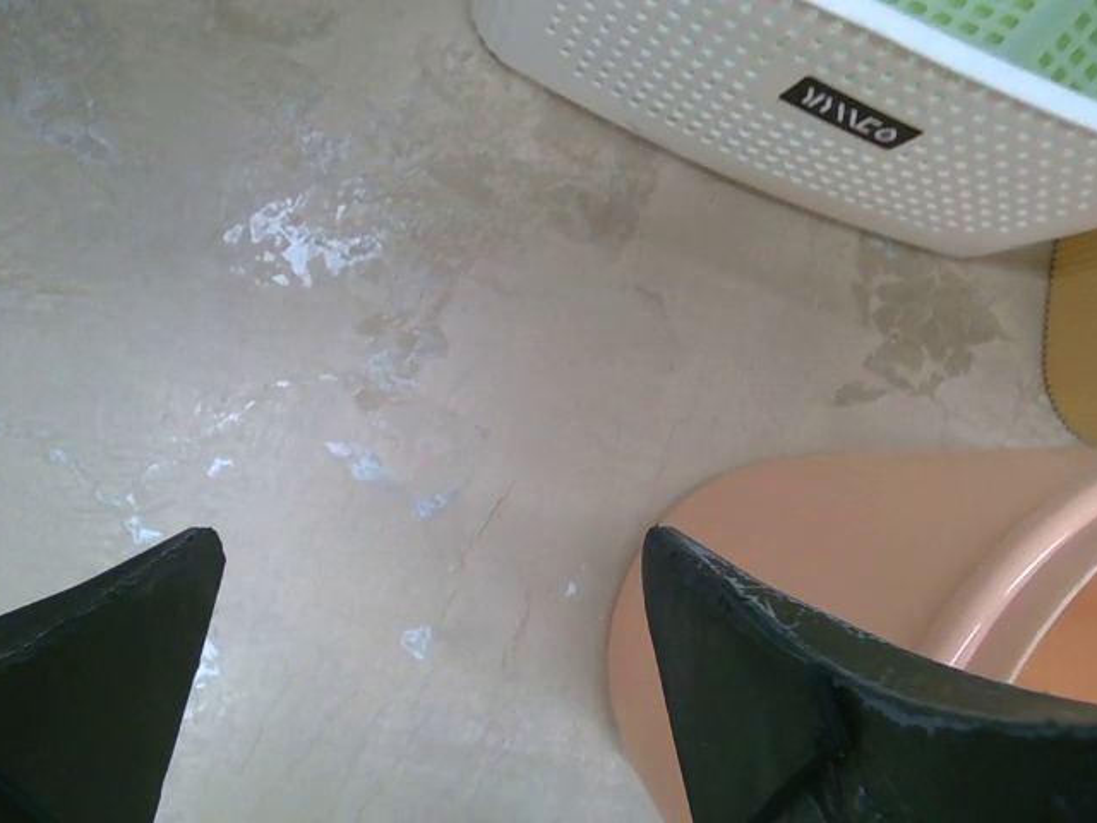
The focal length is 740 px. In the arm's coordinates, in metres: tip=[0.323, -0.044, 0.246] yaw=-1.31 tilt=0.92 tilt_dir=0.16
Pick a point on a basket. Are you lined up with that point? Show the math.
Basket: at (868, 110)
Where the gripper would land if lowered vertically: (391, 495)
Error right in the picture ≈ 0.187 m
Error up in the picture ≈ 0.160 m
Picture right, in the arm's axes = (cos(yaw), sin(yaw)) = (cos(-1.31), sin(-1.31)) = (0.258, -0.966)
Picture up, in the arm's axes = (-sin(yaw), cos(yaw)) = (0.966, 0.258)
Move = error right × picture right + error up × picture up = 0.187 × (0.258, -0.966) + 0.160 × (0.966, 0.258) = (0.203, -0.139) m
Goal = tip + move = (0.323, -0.044) + (0.203, -0.139) = (0.526, -0.183) m
Distance to move = √(0.203² + (-0.139)²) = 0.246 m
Lined up (within 0.02 m)? 0.246 ≥ 0.02, so no
